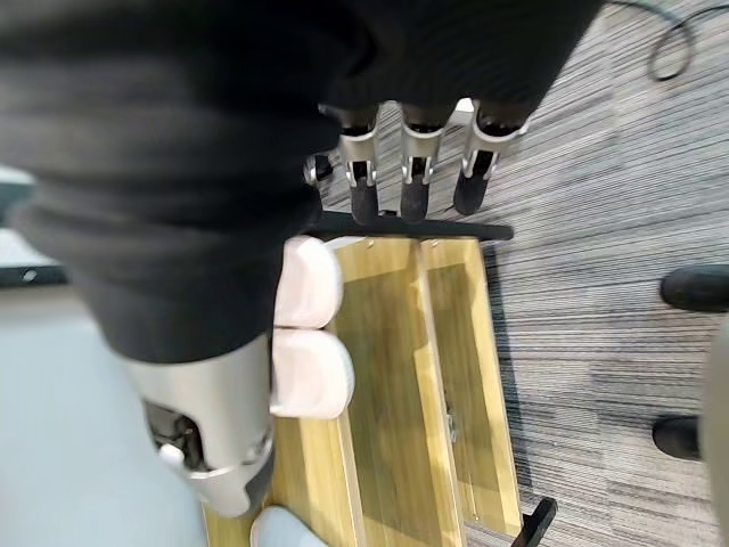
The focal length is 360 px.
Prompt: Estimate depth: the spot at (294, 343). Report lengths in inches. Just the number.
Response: 14.6

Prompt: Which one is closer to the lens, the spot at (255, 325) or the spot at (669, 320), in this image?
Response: spot at (255, 325)

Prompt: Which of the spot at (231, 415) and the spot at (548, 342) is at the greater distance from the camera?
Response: spot at (548, 342)

